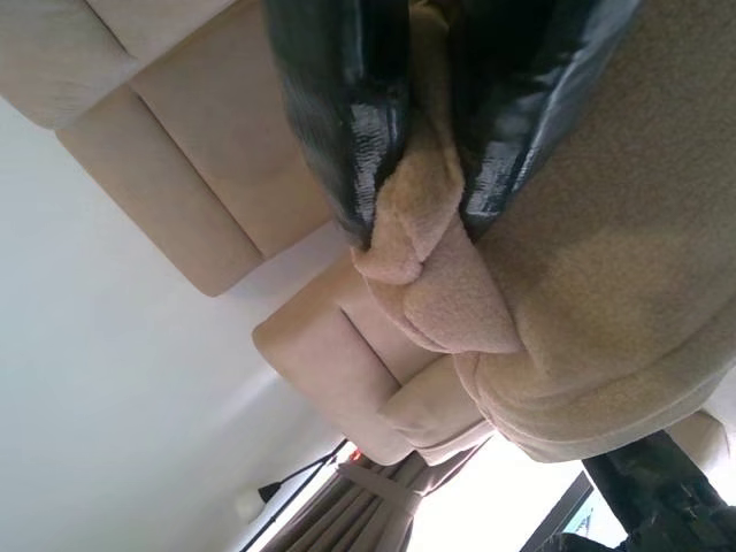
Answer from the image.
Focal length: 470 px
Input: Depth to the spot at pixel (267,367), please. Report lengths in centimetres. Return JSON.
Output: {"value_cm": 133.6}
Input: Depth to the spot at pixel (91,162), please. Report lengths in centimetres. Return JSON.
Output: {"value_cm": 89.2}
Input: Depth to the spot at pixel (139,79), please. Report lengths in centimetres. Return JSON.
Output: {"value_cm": 81.0}
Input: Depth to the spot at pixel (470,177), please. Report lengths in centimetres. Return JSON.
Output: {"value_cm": 6.9}
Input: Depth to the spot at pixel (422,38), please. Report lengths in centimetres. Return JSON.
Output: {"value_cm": 6.4}
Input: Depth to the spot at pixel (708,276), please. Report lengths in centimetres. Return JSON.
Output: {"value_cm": 10.2}
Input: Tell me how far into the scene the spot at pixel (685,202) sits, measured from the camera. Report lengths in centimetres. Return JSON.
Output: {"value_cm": 9.3}
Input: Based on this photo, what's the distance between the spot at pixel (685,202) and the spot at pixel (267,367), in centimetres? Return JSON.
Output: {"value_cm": 132.4}
